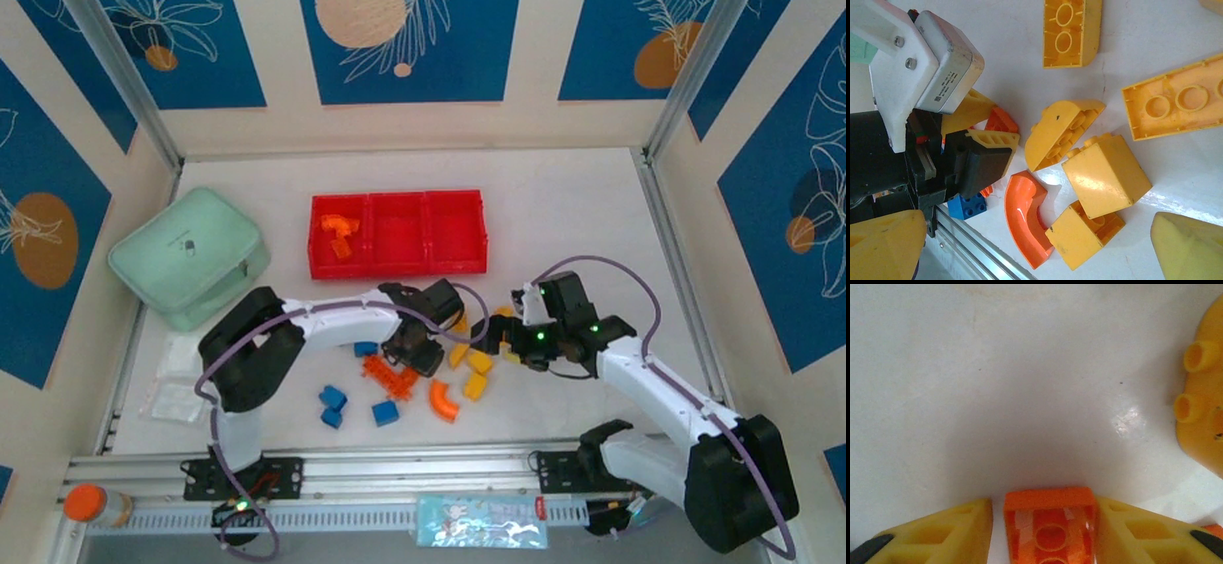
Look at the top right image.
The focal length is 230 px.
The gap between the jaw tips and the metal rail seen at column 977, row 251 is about 27.1 centimeters.
